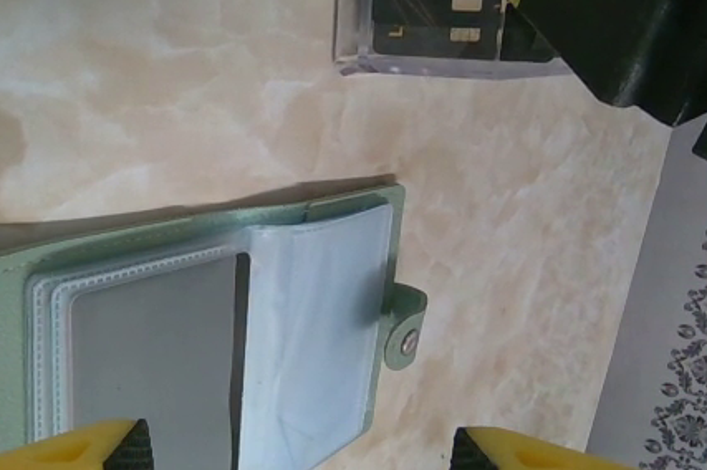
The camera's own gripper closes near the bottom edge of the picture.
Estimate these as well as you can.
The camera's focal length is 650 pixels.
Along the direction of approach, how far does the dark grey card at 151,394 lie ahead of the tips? 56 mm.
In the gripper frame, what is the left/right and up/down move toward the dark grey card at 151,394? Left 37 mm; down 38 mm.
